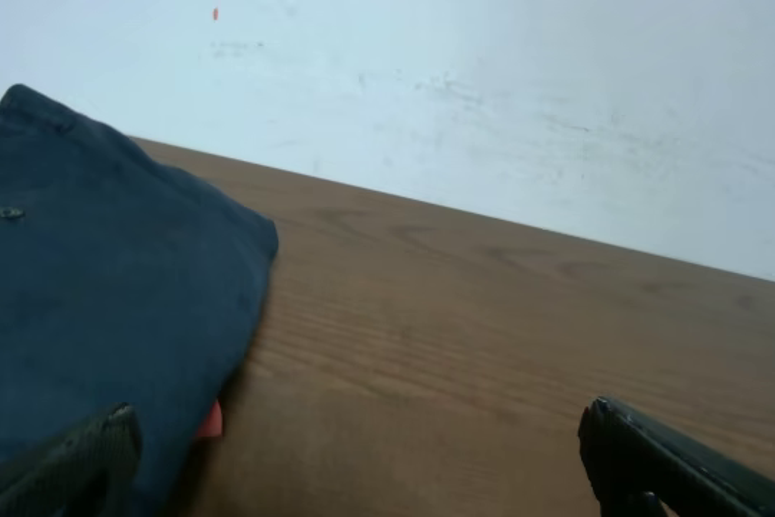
What's the straight-line gap from fingertip to the cloth at (86, 260)?
(A) 21.8 centimetres
(B) 45.3 centimetres
Answer:
A
